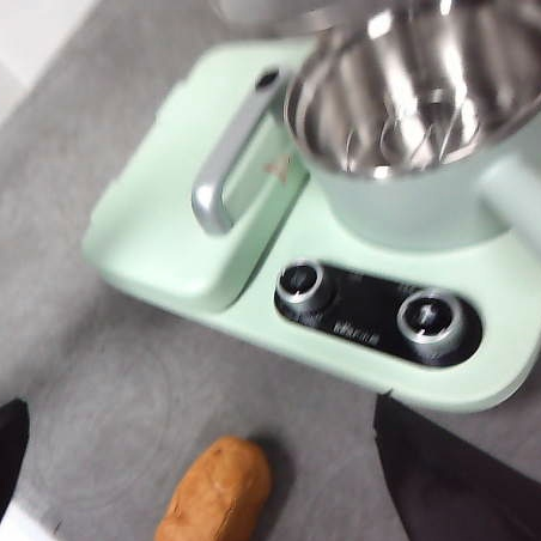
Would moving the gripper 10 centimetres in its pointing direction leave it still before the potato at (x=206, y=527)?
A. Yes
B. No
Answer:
A
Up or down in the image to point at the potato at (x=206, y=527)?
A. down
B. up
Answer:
A
